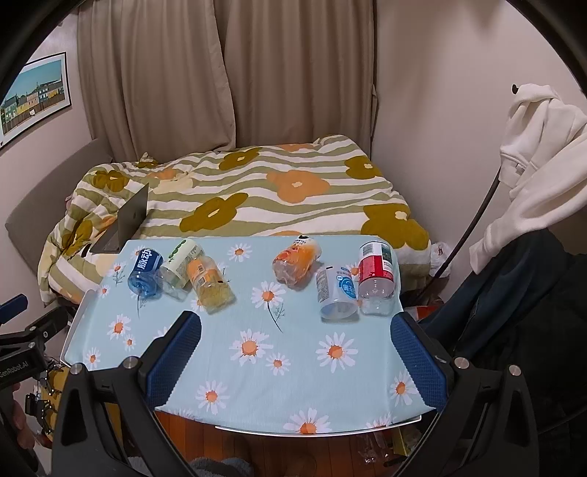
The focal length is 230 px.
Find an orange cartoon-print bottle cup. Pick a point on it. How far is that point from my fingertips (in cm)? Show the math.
Where the fingertips would meet: at (295, 312), depth ≈ 12.9 cm
Orange cartoon-print bottle cup: at (292, 264), depth ≈ 38.3 cm
Ahead = object depth − fingertip depth = 38.3 − 12.9 = 25.4 cm
Right of the fingertips ≈ -0.4 cm
Down from the fingertips ≈ -1.2 cm
Straight-line distance = √(ahead² + right² + down²) = √(25.4² + (-0.4)² + (-1.2)²) = 25.4 cm
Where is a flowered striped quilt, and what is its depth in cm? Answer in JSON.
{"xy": [323, 186], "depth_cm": 100.9}
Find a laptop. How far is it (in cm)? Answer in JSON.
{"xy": [133, 212], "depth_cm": 79.7}
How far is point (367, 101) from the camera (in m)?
1.23
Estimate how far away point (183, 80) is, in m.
1.05
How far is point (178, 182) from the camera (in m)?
1.09
